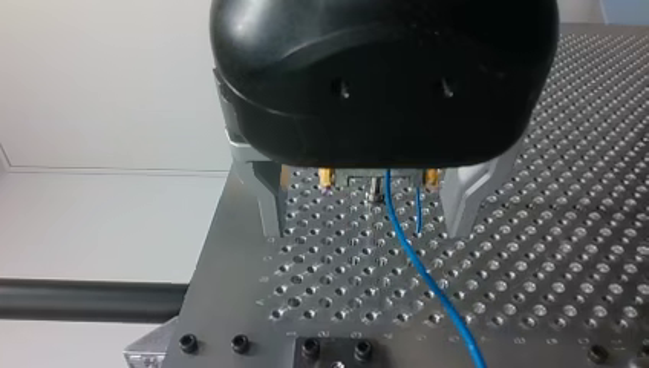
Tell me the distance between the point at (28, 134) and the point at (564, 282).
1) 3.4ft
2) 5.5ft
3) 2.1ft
2
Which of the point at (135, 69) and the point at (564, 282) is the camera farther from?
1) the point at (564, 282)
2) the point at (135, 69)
2
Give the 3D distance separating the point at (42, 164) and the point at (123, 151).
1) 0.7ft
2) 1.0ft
2
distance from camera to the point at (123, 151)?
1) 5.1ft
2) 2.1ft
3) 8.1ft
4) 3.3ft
1
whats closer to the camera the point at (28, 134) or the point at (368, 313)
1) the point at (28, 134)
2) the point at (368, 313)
2
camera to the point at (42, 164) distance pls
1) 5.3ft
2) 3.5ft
1
